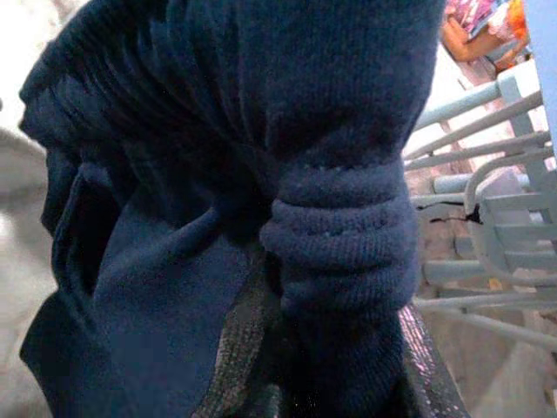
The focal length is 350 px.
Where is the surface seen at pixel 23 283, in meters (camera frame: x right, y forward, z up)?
(-0.457, 0.617, -0.140)

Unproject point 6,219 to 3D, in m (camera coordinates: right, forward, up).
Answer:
(-0.485, 0.616, -0.027)

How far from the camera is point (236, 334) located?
0.201 feet

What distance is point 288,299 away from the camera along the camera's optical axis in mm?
60

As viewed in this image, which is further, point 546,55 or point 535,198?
point 535,198

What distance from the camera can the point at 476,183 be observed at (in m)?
0.697

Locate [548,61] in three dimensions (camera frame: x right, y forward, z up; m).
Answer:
(0.235, 0.303, 0.125)

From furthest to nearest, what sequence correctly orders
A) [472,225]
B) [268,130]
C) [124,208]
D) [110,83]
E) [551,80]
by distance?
[472,225], [551,80], [124,208], [110,83], [268,130]

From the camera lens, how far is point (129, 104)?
0.090m

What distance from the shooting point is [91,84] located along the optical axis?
0.303 ft

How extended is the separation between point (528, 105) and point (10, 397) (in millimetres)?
952

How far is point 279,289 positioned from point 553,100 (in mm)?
354

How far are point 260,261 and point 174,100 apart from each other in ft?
0.142

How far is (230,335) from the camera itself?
0.062 metres

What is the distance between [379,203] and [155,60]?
0.181ft

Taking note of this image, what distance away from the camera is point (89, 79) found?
0.302 ft

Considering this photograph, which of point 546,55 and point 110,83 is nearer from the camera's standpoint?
point 110,83

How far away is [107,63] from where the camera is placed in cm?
8.4

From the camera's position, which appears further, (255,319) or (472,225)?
(472,225)

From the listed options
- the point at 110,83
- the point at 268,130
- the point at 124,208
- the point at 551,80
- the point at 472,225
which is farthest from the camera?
the point at 472,225

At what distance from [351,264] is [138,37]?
0.215 feet

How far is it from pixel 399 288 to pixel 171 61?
61 mm

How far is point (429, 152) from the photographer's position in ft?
2.479
